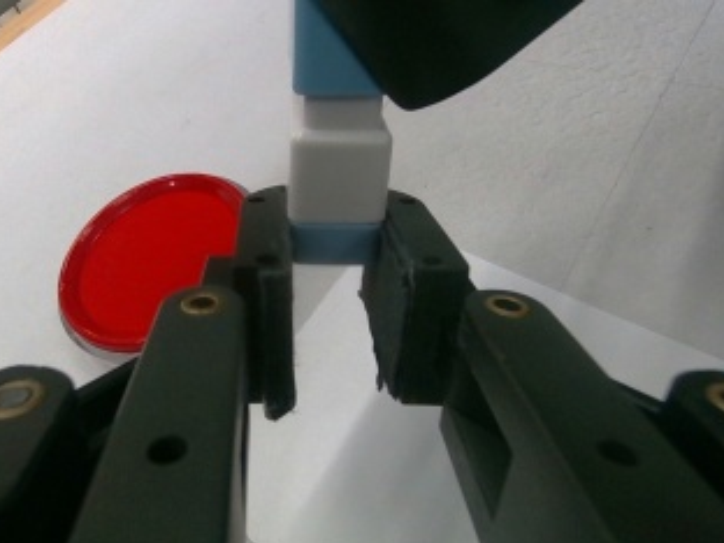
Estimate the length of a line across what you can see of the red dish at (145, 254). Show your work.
Physical span ≈ 7.7 cm
Edges: (69, 331), (220, 176)
Span in the image = √((220 - 69)² + (331 - 176)²) = 216 px
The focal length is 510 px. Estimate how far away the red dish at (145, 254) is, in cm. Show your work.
Depth = focal length · physical span / span in the image = 510 · 7.7 / 216 = 18.2 cm
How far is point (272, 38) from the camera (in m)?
0.266
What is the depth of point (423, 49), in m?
0.062
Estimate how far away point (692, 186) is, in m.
0.154
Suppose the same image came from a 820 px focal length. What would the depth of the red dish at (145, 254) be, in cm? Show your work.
Depth = focal length · physical span / span in the image = 820 · 7.7 / 216 = 29.2 cm
